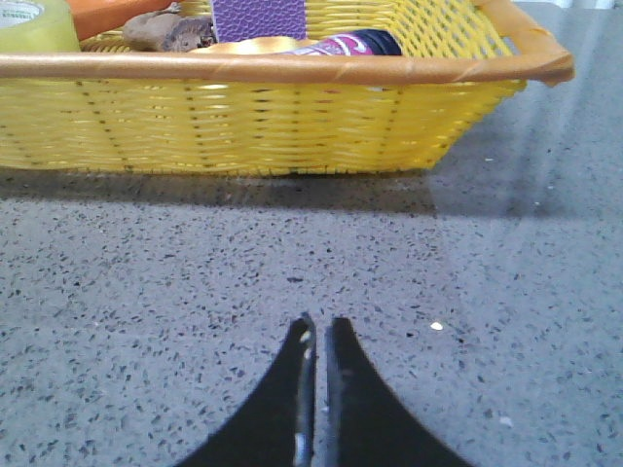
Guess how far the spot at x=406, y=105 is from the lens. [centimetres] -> 18.5
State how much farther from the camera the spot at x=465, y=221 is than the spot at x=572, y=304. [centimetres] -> 4.0
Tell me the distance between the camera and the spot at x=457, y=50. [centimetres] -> 25.5
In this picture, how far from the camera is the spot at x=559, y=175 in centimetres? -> 25.7
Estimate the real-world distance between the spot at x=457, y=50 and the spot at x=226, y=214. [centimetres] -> 15.0
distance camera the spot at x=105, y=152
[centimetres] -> 22.5
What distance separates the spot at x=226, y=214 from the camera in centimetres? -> 22.6
